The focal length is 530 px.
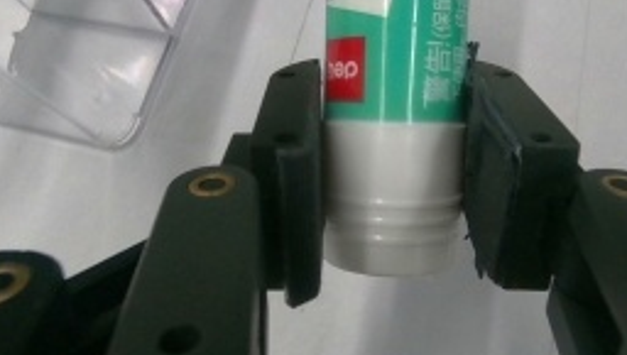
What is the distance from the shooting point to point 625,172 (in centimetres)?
6.8

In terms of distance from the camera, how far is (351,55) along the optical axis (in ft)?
0.261

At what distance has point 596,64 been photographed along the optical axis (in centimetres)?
15.8

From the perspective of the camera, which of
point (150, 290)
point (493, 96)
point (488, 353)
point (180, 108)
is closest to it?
point (150, 290)

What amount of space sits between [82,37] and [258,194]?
15.4 centimetres

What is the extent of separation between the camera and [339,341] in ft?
0.480

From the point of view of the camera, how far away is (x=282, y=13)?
0.182m

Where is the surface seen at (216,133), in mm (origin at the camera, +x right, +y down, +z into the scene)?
(-30, -14, 171)

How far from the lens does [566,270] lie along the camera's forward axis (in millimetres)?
68

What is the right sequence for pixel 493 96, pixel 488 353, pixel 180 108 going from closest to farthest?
1. pixel 493 96
2. pixel 488 353
3. pixel 180 108

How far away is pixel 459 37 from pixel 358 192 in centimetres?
2.8

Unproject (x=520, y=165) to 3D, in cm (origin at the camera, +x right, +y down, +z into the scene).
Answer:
(2.6, -0.2, 6.5)

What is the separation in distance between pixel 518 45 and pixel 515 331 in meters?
0.088

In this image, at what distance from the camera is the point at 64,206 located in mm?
172

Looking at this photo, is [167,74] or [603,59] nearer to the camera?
[603,59]

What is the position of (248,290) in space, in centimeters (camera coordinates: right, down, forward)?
(-0.6, 1.1, 5.1)

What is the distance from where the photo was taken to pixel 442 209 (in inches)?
3.22

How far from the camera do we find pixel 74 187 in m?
0.174

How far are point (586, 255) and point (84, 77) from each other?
0.565 ft

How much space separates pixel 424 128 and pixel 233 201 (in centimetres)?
3.2

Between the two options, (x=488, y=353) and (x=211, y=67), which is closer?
(x=488, y=353)

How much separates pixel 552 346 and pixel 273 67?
117mm

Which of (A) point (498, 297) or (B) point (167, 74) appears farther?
(B) point (167, 74)
